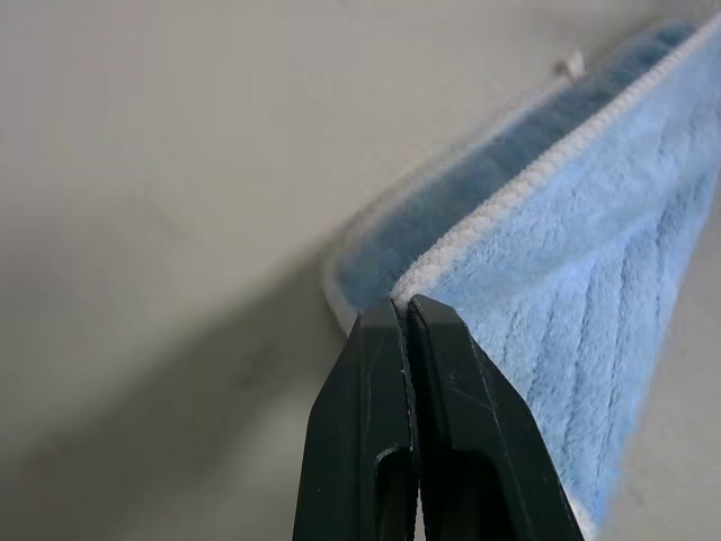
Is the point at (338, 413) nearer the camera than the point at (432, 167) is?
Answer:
yes
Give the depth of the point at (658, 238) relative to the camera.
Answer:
about 169 mm
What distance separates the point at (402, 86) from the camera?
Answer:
about 211 mm
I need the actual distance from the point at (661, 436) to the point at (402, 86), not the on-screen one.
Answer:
about 175 mm
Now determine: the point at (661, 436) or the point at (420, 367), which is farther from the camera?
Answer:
the point at (661, 436)
